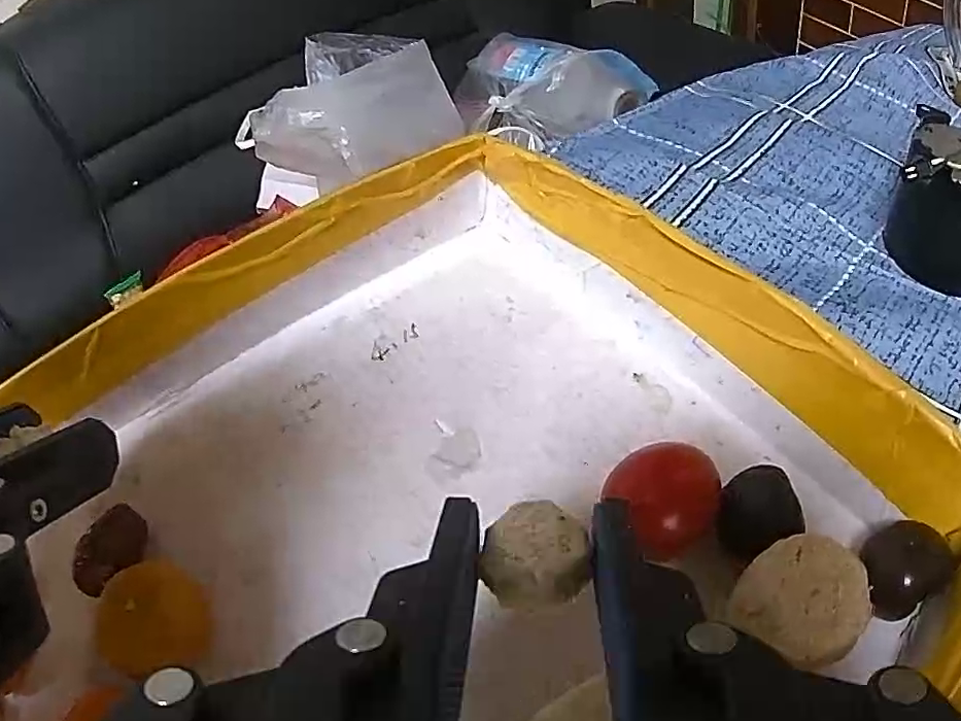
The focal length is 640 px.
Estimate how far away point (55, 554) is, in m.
0.156
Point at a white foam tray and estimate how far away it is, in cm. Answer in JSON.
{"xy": [373, 401], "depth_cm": 19.7}
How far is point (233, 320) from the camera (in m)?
0.200
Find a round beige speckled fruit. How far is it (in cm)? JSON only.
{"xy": [535, 556], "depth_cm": 10.8}
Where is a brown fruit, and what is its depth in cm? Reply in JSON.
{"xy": [110, 535], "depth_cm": 14.7}
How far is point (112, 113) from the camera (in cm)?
63.8
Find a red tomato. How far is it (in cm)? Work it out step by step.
Pixel: (662, 498)
Endpoints: (634, 451), (704, 539)
Span in pixels = √((704 - 634)² + (539 - 451)²) = 112 px
Physical span ≈ 2.8 cm
Depth = focal length · physical span / span in pixels = 640 · 2.8 / 112 = 16.0 cm
